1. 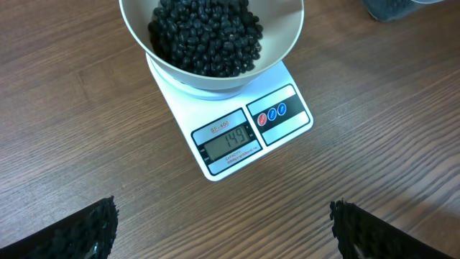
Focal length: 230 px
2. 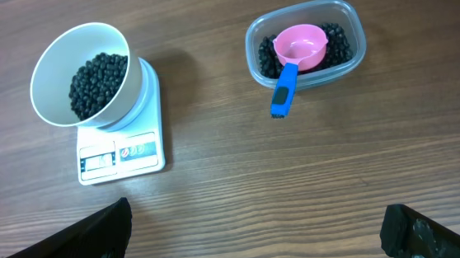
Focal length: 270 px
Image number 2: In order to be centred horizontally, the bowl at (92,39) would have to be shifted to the right.
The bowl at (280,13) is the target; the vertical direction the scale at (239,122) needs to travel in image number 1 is up.
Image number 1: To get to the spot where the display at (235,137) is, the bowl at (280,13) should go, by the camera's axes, 4.9 cm to the left, 13.7 cm down and 1.6 cm forward.
